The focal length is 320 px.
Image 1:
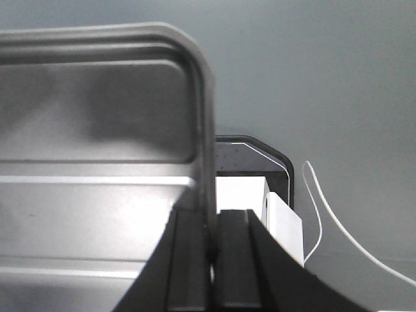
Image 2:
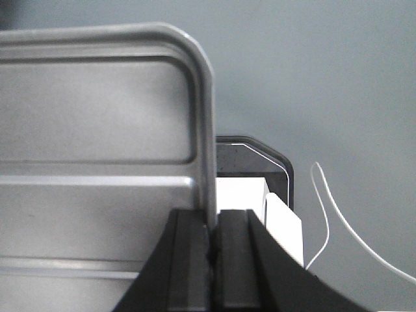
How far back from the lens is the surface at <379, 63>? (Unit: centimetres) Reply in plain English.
88.4 cm or so.
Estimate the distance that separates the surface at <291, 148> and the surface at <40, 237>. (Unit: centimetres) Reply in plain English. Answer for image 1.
Around 100.2 cm.
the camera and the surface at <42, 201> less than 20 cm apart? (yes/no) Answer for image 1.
yes
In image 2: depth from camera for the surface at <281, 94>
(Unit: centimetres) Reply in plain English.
I'd estimate 91.1 cm.
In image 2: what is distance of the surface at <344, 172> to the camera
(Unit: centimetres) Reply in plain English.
Looks like 92.5 cm.
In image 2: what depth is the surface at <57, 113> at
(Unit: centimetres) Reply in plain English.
Maybe 11.5 cm.
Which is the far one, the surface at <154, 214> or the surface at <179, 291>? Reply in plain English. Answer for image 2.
The surface at <154, 214> sits farther back.
